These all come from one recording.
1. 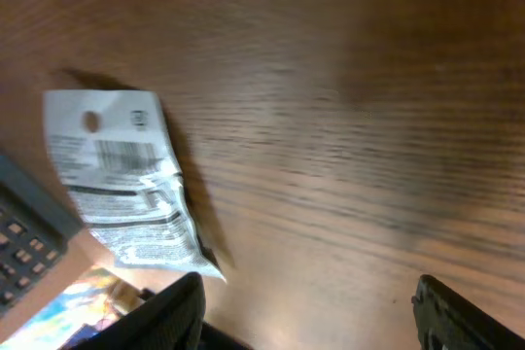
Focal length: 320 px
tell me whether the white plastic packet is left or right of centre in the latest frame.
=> Left
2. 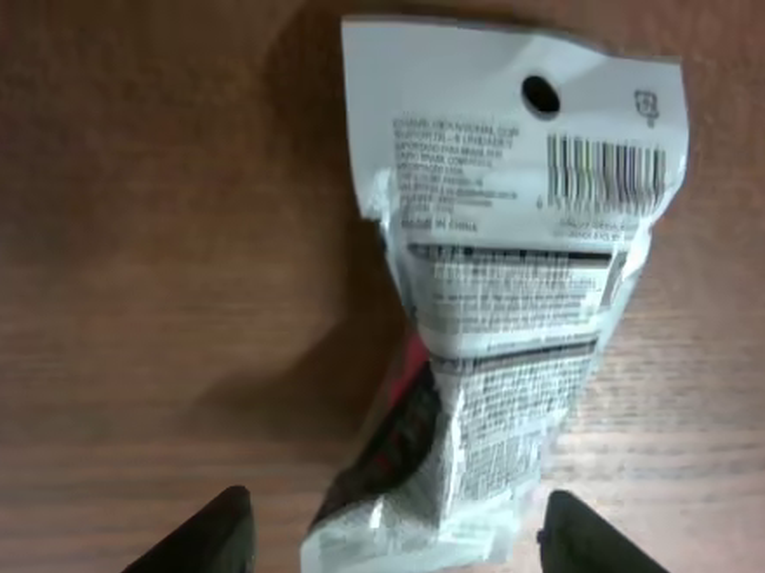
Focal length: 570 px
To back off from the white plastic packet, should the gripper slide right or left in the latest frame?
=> Left
